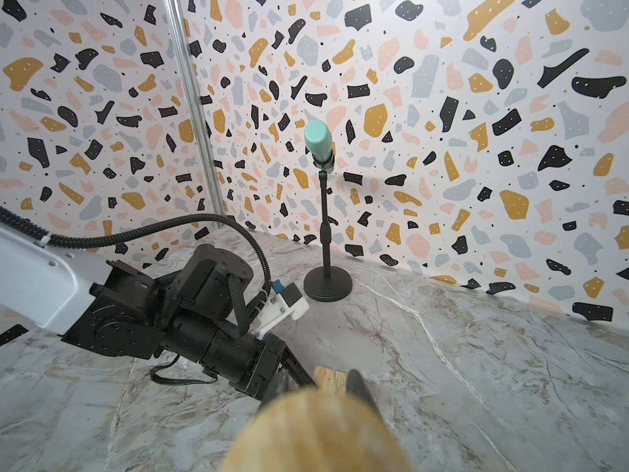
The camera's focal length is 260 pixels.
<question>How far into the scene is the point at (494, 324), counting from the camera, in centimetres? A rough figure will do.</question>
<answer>Looks like 50 centimetres.</answer>
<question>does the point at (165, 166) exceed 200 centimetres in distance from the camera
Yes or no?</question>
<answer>no</answer>
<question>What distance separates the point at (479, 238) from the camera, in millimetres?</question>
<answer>572 millimetres, roughly.</answer>
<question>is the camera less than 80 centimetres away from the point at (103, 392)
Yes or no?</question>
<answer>yes</answer>
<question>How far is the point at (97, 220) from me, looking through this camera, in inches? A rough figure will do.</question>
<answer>I'd say 28 inches.</answer>
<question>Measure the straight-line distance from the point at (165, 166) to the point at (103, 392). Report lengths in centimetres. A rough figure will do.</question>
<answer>Close to 59 centimetres.</answer>
